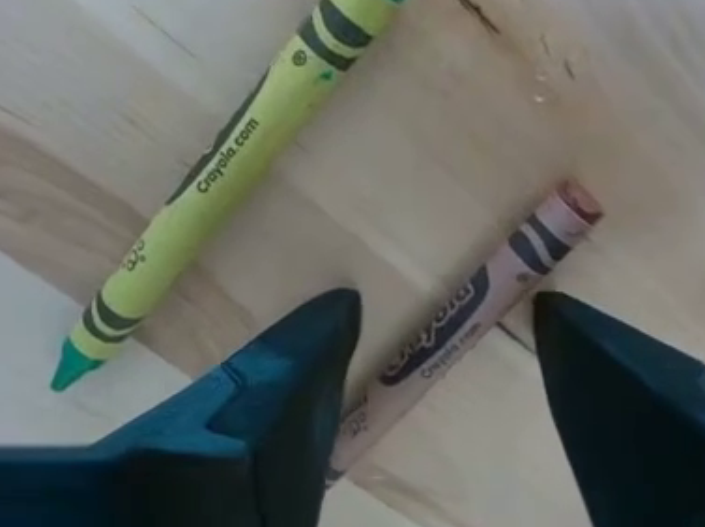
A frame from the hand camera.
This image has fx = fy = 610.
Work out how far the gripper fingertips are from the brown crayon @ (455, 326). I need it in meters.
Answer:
0.001m
